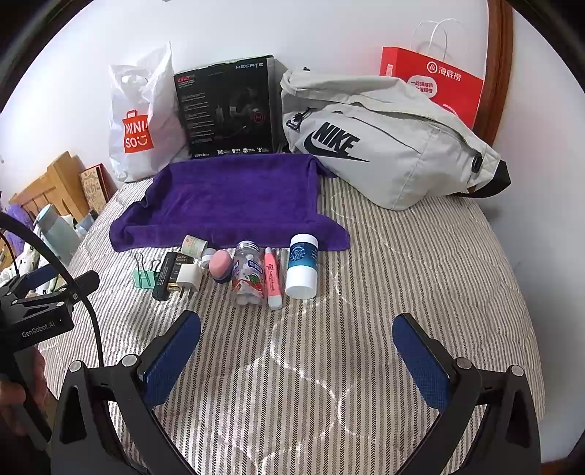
Operator: What does the white-capped blue bottle measure across? A rough figure will do.
Robot: Approx. 3 cm.
Operator: Tell me how far it is between the pink tube at (271, 269) and the grey Nike bag at (372, 129). A rough figure will do.
Robot: Approx. 26 cm.
